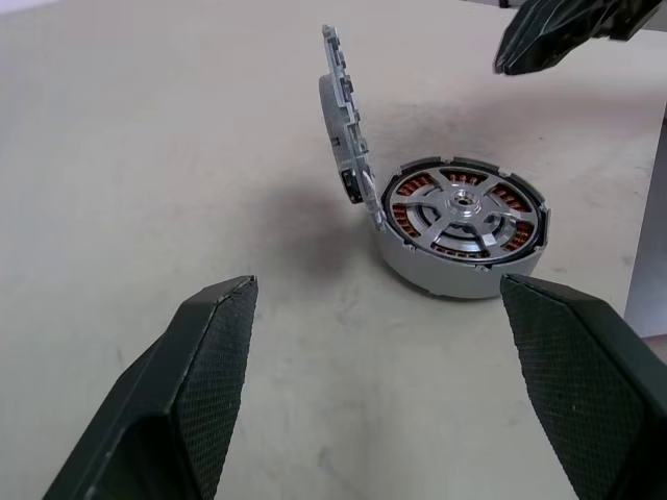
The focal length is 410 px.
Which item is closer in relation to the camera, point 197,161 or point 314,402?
point 314,402

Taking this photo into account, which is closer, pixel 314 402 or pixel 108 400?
pixel 108 400

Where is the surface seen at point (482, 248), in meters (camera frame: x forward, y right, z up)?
(0.200, 0.072, 0.003)

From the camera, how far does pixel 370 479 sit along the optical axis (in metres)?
0.143

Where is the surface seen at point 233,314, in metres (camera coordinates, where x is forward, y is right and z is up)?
(0.085, -0.021, -0.012)

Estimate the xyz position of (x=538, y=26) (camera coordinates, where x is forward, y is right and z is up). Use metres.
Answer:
(0.166, 0.083, 0.094)

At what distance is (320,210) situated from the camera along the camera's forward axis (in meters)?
0.248

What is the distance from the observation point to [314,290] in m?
0.205

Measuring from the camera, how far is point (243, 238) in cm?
23.0

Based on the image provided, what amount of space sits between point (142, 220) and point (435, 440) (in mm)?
195

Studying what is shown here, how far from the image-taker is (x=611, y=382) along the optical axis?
0.063 metres

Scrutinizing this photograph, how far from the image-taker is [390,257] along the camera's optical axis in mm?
210

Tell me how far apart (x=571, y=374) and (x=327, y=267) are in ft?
0.496

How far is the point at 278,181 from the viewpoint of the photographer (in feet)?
0.875

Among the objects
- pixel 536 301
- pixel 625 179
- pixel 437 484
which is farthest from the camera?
pixel 625 179

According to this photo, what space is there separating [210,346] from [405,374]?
11.9 centimetres

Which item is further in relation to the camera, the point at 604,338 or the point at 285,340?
the point at 285,340

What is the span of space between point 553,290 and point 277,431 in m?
0.114

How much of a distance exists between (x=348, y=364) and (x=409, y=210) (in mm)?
88

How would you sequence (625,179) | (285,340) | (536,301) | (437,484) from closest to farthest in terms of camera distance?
(536,301)
(437,484)
(285,340)
(625,179)

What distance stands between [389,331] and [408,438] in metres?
0.048

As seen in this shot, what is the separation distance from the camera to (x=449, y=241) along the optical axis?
0.670 feet

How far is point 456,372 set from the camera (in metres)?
0.172
